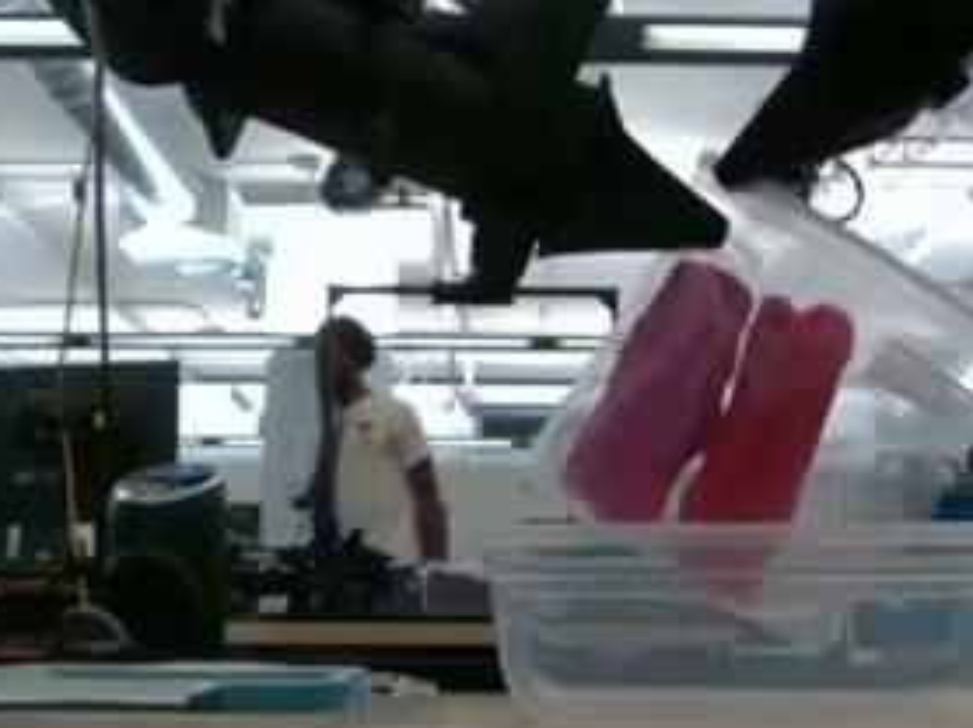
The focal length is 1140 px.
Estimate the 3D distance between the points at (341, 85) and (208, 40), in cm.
6.9
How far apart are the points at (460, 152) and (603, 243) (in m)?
0.071
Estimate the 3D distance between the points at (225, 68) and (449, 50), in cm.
8.9
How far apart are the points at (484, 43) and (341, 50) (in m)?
0.056
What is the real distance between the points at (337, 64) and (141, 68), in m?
0.088
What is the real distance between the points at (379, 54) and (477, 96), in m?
0.042
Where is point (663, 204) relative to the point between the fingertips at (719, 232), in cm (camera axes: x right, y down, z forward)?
-2.5, -0.8, -1.2
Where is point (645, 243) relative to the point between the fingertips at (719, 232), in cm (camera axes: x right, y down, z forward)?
-3.0, 0.4, 0.0
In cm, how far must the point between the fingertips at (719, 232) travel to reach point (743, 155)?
3.2
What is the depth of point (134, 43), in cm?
45.1
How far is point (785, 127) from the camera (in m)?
0.448
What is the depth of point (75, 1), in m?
0.450
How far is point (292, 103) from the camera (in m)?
0.456
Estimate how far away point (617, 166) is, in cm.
45.9
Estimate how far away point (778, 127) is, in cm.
44.9
